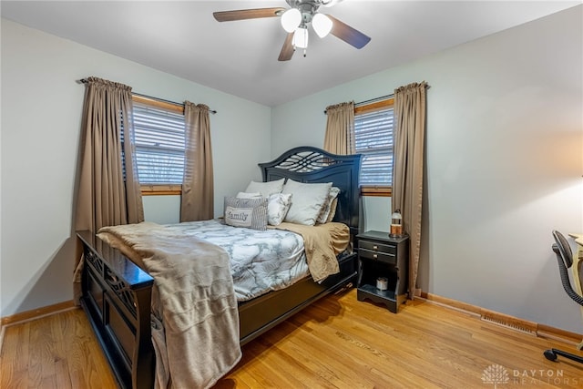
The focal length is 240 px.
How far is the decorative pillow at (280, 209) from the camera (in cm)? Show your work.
Edges: (278, 193), (278, 225)
Real span ~ 34.2 cm
Span in the image = 225 - 193 = 32 px
Distance = focal length * real span / span in the image = 240 * 34.2 / 32 = 256.5 cm
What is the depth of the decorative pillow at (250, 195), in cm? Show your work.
Edges: (236, 195), (262, 195)
Real span ~ 31.2 cm
Span in the image = 262 - 236 = 26 px
Distance = focal length * real span / span in the image = 240 * 31.2 / 26 = 288.0 cm
